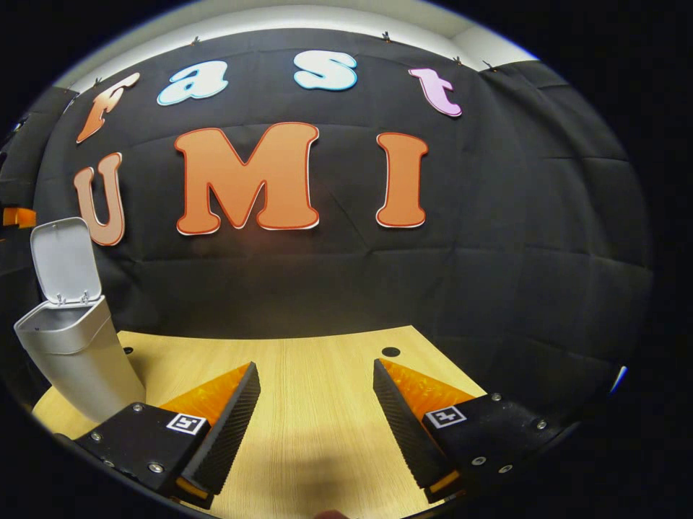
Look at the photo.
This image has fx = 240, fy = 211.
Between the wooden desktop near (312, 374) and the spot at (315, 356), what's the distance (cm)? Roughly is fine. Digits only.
8
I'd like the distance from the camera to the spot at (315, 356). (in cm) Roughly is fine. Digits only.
59
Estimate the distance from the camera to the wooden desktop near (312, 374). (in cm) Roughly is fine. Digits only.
51
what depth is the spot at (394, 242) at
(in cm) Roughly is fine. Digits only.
66
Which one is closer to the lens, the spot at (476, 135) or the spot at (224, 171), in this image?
spot at (224, 171)
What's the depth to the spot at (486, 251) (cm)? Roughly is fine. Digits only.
72
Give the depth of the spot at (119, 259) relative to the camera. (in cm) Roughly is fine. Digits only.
43
